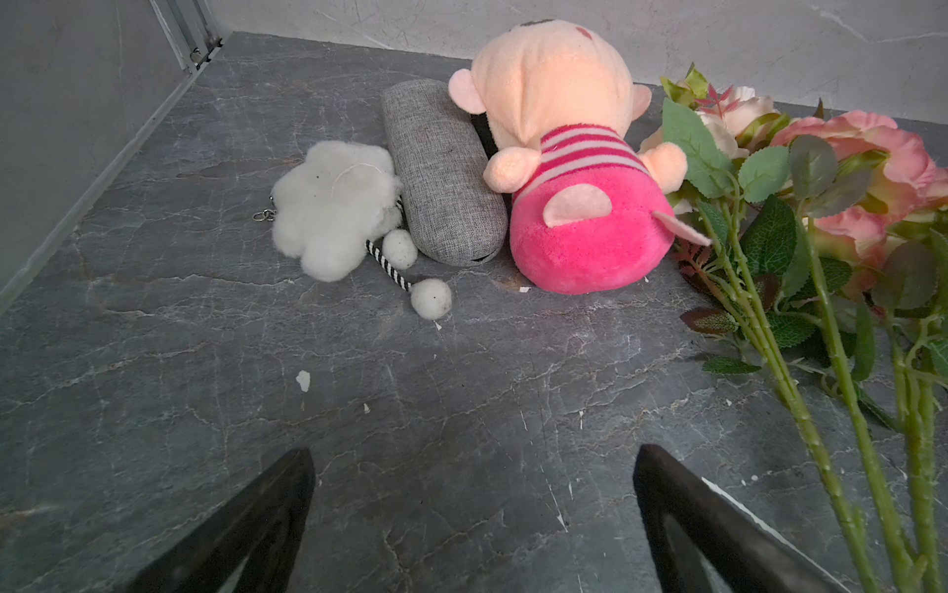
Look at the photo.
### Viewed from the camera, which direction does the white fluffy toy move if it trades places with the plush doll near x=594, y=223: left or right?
right

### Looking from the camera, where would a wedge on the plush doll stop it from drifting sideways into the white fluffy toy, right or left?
left

